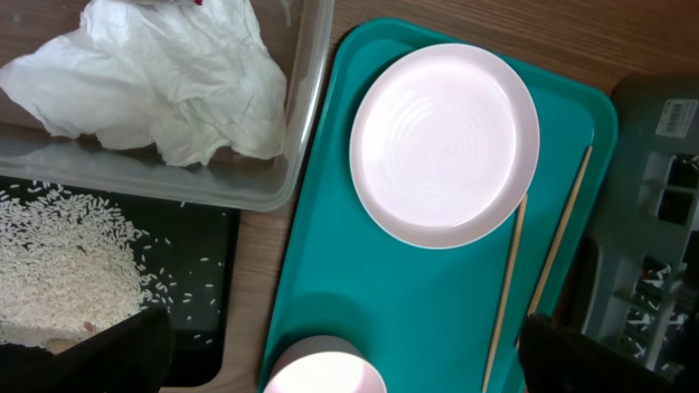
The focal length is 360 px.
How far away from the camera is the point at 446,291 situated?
38.6cm

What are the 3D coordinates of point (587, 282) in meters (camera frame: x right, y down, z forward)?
(0.259, 0.093, 0.391)

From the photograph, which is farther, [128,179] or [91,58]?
[91,58]

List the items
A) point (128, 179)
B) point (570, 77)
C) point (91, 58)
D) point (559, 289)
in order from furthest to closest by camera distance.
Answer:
point (559, 289)
point (570, 77)
point (91, 58)
point (128, 179)

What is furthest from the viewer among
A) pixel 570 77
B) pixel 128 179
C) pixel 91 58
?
pixel 570 77

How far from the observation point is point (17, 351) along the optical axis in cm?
31.3

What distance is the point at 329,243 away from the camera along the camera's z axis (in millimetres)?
351

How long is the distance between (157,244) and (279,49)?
0.201m

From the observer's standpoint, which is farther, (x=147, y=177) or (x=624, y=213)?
(x=624, y=213)

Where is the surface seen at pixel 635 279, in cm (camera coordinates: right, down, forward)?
(27.7, 8.0, 34.9)

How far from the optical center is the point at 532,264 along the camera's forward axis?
0.399m

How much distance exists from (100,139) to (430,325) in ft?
1.162

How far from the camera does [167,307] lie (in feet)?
1.088

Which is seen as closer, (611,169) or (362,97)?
(362,97)

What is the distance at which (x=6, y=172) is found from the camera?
0.674ft

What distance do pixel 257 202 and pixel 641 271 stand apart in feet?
1.187

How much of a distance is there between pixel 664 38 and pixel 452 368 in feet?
1.367

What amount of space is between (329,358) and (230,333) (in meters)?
0.102

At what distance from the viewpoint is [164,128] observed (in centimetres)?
28.4

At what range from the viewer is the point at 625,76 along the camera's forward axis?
375 mm

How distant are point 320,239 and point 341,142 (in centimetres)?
9.3

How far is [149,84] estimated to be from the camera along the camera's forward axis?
27.6 cm

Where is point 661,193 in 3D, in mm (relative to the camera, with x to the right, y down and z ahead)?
(283, -3, 327)
